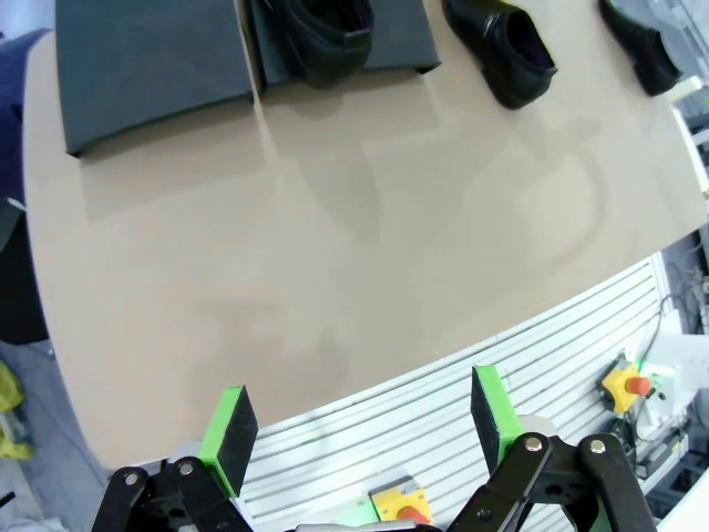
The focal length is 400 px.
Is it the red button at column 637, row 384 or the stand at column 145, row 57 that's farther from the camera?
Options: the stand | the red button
the red button
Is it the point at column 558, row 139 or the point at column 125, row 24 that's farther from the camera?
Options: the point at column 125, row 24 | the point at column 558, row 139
the point at column 558, row 139
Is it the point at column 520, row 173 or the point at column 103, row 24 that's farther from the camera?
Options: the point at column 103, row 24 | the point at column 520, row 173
the point at column 520, row 173
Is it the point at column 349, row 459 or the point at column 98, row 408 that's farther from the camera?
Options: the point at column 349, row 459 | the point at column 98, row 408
the point at column 349, row 459
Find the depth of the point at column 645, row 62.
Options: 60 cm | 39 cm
60 cm
